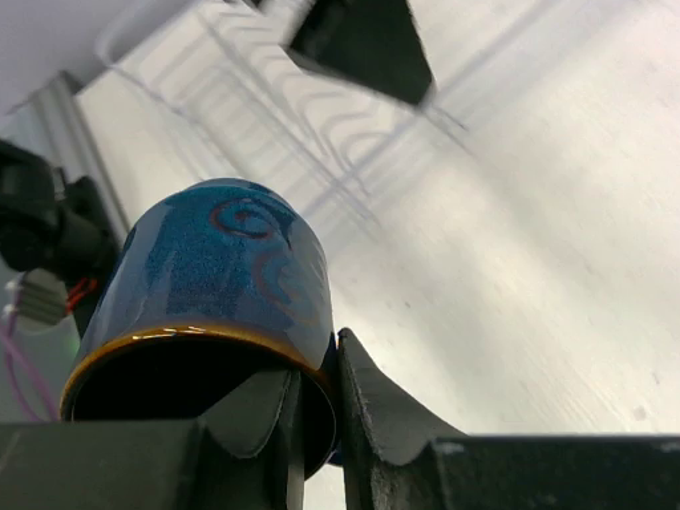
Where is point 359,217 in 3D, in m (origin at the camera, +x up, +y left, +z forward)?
(0.033, -0.016, 0.455)

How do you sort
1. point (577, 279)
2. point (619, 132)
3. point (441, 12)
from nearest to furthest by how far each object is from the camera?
point (577, 279)
point (619, 132)
point (441, 12)

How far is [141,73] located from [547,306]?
53.3cm

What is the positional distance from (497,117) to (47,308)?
472 mm

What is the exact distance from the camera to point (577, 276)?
378 mm

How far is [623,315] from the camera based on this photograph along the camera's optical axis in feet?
1.176

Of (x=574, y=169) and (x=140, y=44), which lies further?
(x=140, y=44)

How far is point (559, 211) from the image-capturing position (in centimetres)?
39.9

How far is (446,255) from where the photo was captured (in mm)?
416

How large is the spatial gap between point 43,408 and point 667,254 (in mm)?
545

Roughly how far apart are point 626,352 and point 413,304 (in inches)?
5.85

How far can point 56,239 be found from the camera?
457mm

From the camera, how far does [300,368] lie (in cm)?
11.2

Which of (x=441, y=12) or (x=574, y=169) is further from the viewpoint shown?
(x=441, y=12)

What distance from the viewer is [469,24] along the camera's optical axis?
1.618ft

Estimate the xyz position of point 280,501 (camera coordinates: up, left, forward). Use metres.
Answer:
(-0.037, 0.009, 0.078)

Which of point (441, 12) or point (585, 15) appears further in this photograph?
point (441, 12)

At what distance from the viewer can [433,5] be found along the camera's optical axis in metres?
0.516

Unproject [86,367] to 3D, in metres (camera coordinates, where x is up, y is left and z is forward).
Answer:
(-0.023, 0.052, 0.105)

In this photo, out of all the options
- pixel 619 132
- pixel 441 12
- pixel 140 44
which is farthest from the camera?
pixel 140 44

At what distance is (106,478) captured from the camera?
0.103 ft

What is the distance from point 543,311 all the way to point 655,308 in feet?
0.231
